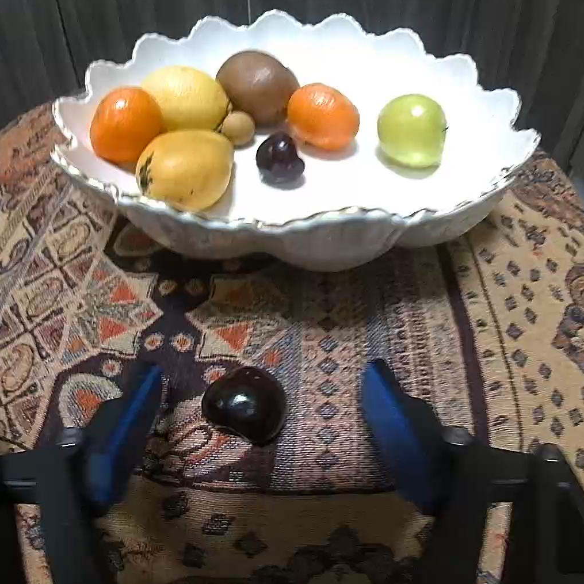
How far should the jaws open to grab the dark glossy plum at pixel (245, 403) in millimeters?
28
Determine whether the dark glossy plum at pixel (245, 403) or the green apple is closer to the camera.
dark glossy plum
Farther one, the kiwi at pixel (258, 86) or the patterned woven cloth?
kiwi
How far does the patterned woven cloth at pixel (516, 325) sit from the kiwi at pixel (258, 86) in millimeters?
209
